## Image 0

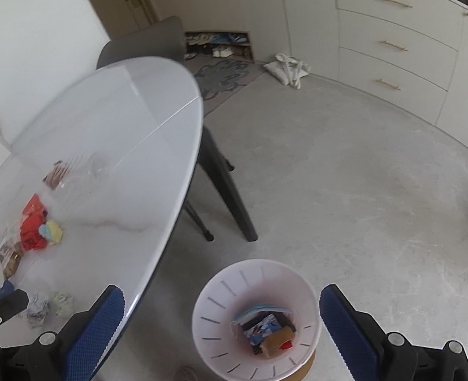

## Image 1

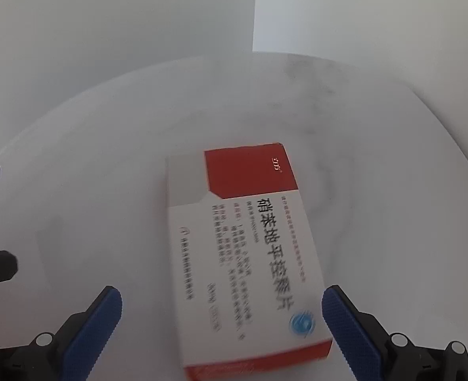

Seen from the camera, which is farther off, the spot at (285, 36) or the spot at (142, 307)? spot at (285, 36)
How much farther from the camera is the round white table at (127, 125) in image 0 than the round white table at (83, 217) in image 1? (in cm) 31.2
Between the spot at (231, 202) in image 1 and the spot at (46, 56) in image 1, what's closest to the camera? spot at (231, 202) in image 1
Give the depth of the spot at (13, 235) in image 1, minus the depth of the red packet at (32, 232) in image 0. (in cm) -16.5
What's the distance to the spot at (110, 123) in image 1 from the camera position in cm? 21.0
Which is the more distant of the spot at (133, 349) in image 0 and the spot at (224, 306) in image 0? spot at (133, 349) in image 0
